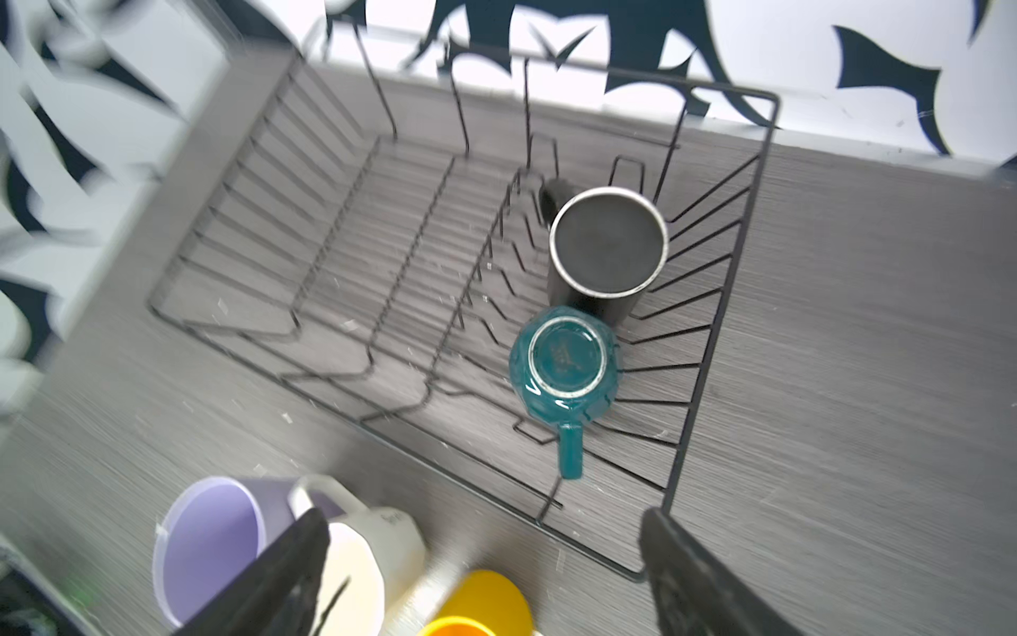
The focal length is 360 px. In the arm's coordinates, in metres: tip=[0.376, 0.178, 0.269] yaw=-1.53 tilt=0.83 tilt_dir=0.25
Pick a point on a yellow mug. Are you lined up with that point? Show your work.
Yellow mug: at (485, 608)
Going straight down, the gripper lands at: (554, 477)
Offset right in the image ≈ -0.048 m
Offset up in the image ≈ -0.078 m
Image right, in the arm's axes = (cos(yaw), sin(yaw)) = (cos(-1.53), sin(-1.53)) = (0.041, -0.999)
Image up, in the arm's axes = (-sin(yaw), cos(yaw)) = (0.999, 0.041)
Move = offset right * image right + offset up * image up = -0.048 * (0.041, -0.999) + (-0.078) * (0.999, 0.041) = (-0.080, 0.045) m
New position = tip + move = (0.376, 0.178) + (-0.080, 0.045) = (0.296, 0.223) m
Length of the move = sqrt((-0.080)^2 + 0.045^2) = 0.092 m
Lined up (within 0.02 m)? 0.092 >= 0.02, so no
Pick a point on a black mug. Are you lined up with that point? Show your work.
Black mug: at (609, 230)
Going straight down, the gripper lands at: (554, 477)
Offset right in the image ≈ 0.056 m
Offset up in the image ≈ 0.159 m
Image right, in the arm's axes = (cos(yaw), sin(yaw)) = (cos(-1.53), sin(-1.53)) = (0.041, -0.999)
Image up, in the arm's axes = (-sin(yaw), cos(yaw)) = (0.999, 0.041)
Move = offset right * image right + offset up * image up = 0.056 * (0.041, -0.999) + 0.159 * (0.999, 0.041) = (0.161, -0.049) m
New position = tip + move = (0.376, 0.178) + (0.161, -0.049) = (0.537, 0.129) m
Length of the move = sqrt(0.161^2 + (-0.049)^2) = 0.168 m
Lined up (within 0.02 m)? 0.168 >= 0.02, so no
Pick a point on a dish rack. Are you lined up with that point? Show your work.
Dish rack: at (358, 266)
Going straight down, the gripper lands at: (554, 477)
Offset right in the image ≈ -0.220 m
Offset up in the image ≈ 0.216 m
Image right, in the arm's axes = (cos(yaw), sin(yaw)) = (cos(-1.53), sin(-1.53)) = (0.041, -0.999)
Image up, in the arm's axes = (-sin(yaw), cos(yaw)) = (0.999, 0.041)
Move = offset right * image right + offset up * image up = -0.220 * (0.041, -0.999) + 0.216 * (0.999, 0.041) = (0.207, 0.229) m
New position = tip + move = (0.376, 0.178) + (0.207, 0.229) = (0.583, 0.407) m
Length of the move = sqrt(0.207^2 + 0.229^2) = 0.309 m
Lined up (within 0.02 m)? 0.309 >= 0.02, so no
